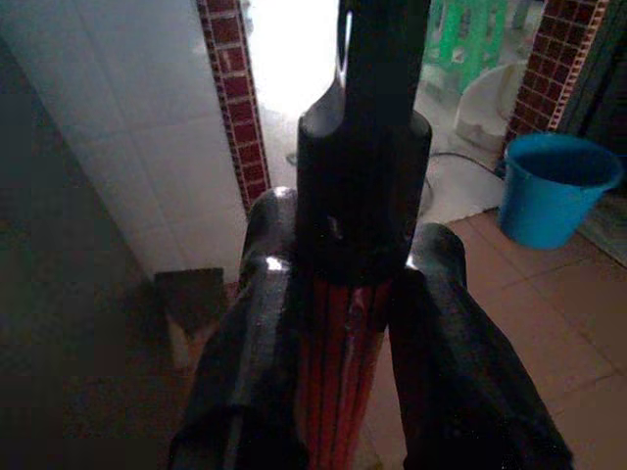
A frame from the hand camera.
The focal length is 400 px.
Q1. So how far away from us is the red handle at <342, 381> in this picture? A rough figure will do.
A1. 10cm

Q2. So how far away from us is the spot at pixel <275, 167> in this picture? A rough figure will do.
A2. 101cm

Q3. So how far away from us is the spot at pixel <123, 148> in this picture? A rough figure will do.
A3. 79cm

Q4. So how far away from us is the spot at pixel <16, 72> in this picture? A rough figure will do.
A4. 58cm

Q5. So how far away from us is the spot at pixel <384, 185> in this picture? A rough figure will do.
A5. 6cm

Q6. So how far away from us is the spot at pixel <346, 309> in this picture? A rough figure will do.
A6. 8cm

